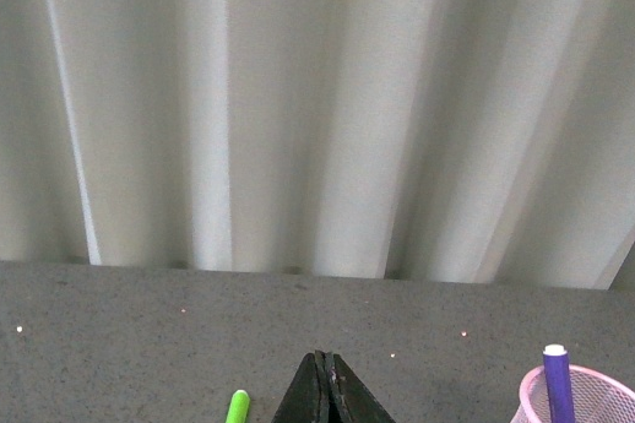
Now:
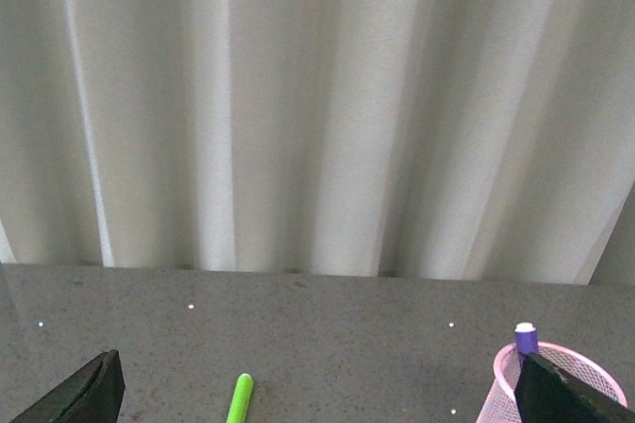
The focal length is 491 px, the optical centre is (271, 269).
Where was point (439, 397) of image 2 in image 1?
[452, 418]
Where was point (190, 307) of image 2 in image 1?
[182, 311]
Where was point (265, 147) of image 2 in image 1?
[265, 139]
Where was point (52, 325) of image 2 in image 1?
[31, 331]
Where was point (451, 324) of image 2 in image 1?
[464, 333]
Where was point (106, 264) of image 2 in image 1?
[92, 262]
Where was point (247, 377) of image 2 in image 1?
[242, 393]
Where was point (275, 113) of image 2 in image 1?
[276, 101]
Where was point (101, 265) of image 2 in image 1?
[87, 263]
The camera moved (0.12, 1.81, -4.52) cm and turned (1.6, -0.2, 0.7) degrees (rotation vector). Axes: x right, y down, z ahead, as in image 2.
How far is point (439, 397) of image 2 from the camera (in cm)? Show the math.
Same point in image 1: (452, 418)
Lens distortion: small
With the camera's turn undone = (452, 418) rotated by (-1.6, 0.2, -0.7) degrees = (457, 431)
Shift in y = 431 - 397 = 34 px
Pixels from centre = 431 - 269 = 162 px
Depth = (focal length × move down - pixels from centre × move ahead) / shift = (491 × 1.81 - 162 × (-4.52)) / 34 = (888.71 - (-732.24)) / 34 = 1620.95 / 34 = 47.7 cm
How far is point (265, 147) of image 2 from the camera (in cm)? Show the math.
Same point in image 1: (265, 139)
Lens distortion: small
With the camera's turn undone = (265, 139) rotated by (-1.6, 0.2, -0.7) degrees = (265, 154)
Shift in y = 154 - 147 = 7 px, too small to triangulate
Depth by eye ≈ 56.6 cm
